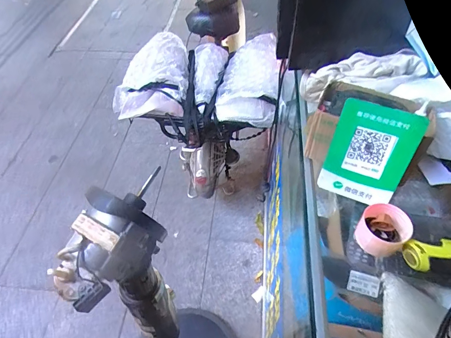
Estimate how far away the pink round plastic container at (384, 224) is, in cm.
46.9
